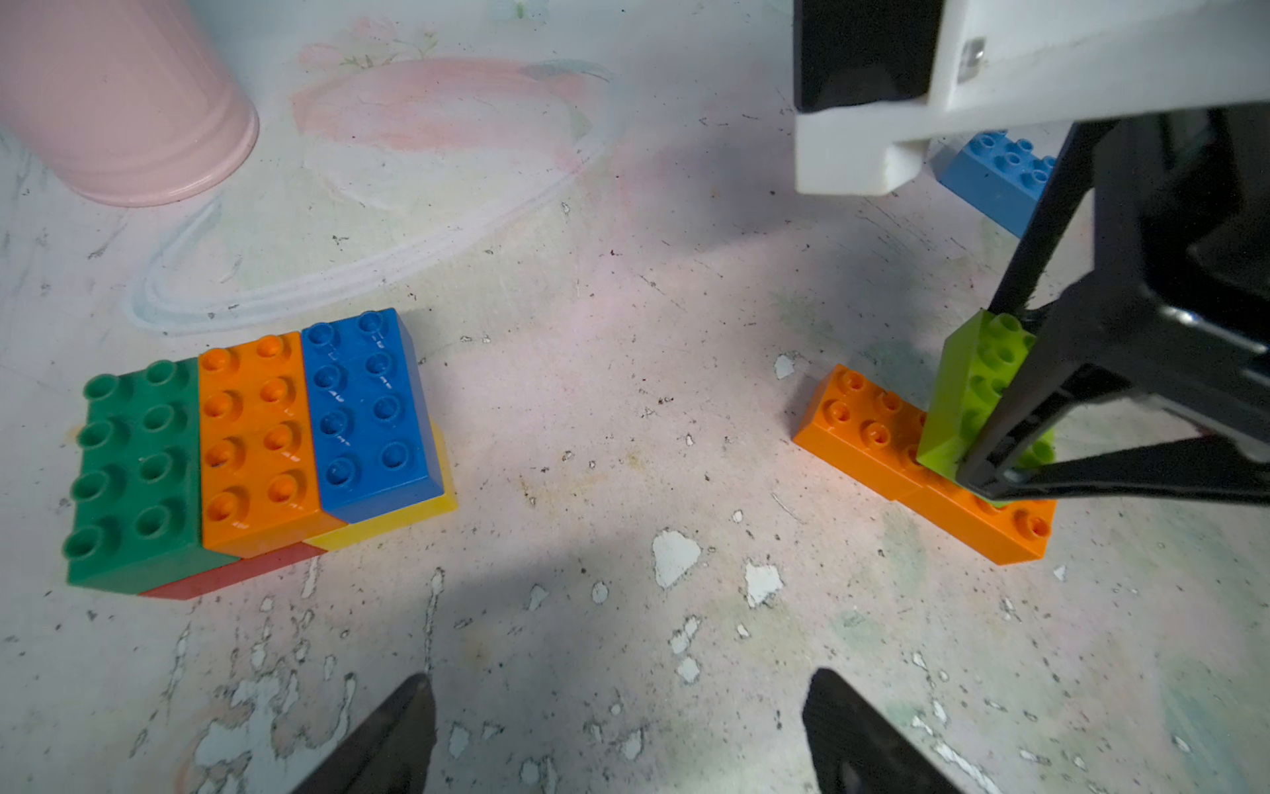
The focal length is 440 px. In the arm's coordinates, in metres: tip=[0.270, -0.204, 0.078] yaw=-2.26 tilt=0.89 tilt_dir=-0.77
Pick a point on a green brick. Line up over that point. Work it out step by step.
Green brick: at (985, 349)
Going straight down, the gripper lands at: (600, 661)
Error right in the image ≈ 0.127 m
Error up in the image ≈ 0.091 m
Image right, in the arm's axes = (cos(yaw), sin(yaw)) = (cos(-2.26), sin(-2.26)) = (-0.636, -0.772)
Image up, in the arm's axes = (-sin(yaw), cos(yaw)) = (0.772, -0.636)
Move = error right × image right + error up × image up = 0.127 × (-0.636, -0.772) + 0.091 × (0.772, -0.636) = (-0.011, -0.156) m
New position = tip + move = (0.270, -0.204) + (-0.011, -0.156) = (0.259, -0.360) m
Distance to move = √((-0.011)² + (-0.156)²) = 0.156 m
Lined up to begin with (within 0.02 m)? 0.156 ≥ 0.02, so no
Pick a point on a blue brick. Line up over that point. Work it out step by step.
Blue brick: at (372, 431)
Going straight down, the gripper lands at: (600, 661)
Error right in the image ≈ -0.077 m
Error up in the image ≈ 0.064 m
Image right, in the arm's axes = (cos(yaw), sin(yaw)) = (cos(-2.26), sin(-2.26)) = (-0.636, -0.772)
Image up, in the arm's axes = (-sin(yaw), cos(yaw)) = (0.772, -0.636)
Move = error right × image right + error up × image up = -0.077 × (-0.636, -0.772) + 0.064 × (0.772, -0.636) = (0.098, 0.019) m
New position = tip + move = (0.270, -0.204) + (0.098, 0.019) = (0.368, -0.185) m
Distance to move = √(0.098² + 0.019²) = 0.100 m
Lined up to begin with (within 0.02 m)? 0.100 ≥ 0.02, so no
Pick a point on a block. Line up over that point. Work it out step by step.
Block: at (262, 503)
Going straight down, the gripper lands at: (600, 661)
Error right in the image ≈ -0.104 m
Error up in the image ≈ 0.041 m
Image right, in the arm's axes = (cos(yaw), sin(yaw)) = (cos(-2.26), sin(-2.26)) = (-0.636, -0.772)
Image up, in the arm's axes = (-sin(yaw), cos(yaw)) = (0.772, -0.636)
Move = error right × image right + error up × image up = -0.104 × (-0.636, -0.772) + 0.041 × (0.772, -0.636) = (0.098, 0.054) m
New position = tip + move = (0.270, -0.204) + (0.098, 0.054) = (0.368, -0.150) m
Distance to move = √(0.098² + 0.054²) = 0.112 m
Lined up to begin with (within 0.02 m)? 0.112 ≥ 0.02, so no
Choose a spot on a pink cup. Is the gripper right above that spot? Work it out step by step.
Pink cup: at (126, 103)
Going straight down, the gripper lands at: (600, 661)
Error right in the image ≈ -0.203 m
Error up in the image ≈ 0.198 m
Image right, in the arm's axes = (cos(yaw), sin(yaw)) = (cos(-2.26), sin(-2.26)) = (-0.636, -0.772)
Image up, in the arm's axes = (-sin(yaw), cos(yaw)) = (0.772, -0.636)
Move = error right × image right + error up × image up = -0.203 × (-0.636, -0.772) + 0.198 × (0.772, -0.636) = (0.282, 0.031) m
New position = tip + move = (0.270, -0.204) + (0.282, 0.031) = (0.552, -0.173) m
Distance to move = √(0.282² + 0.031²) = 0.284 m
Lined up (within 0.02 m)? 0.284 ≥ 0.02, so no
